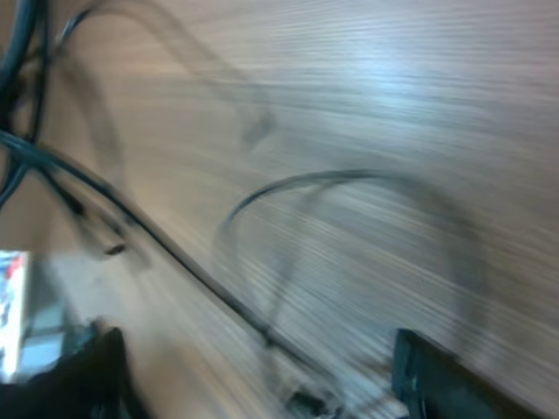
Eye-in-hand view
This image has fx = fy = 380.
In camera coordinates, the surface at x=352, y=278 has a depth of 8.3 inches.
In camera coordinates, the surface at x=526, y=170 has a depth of 5.9 inches.
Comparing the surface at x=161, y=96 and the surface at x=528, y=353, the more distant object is the surface at x=161, y=96.
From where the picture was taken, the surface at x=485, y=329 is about 6.3 inches away.
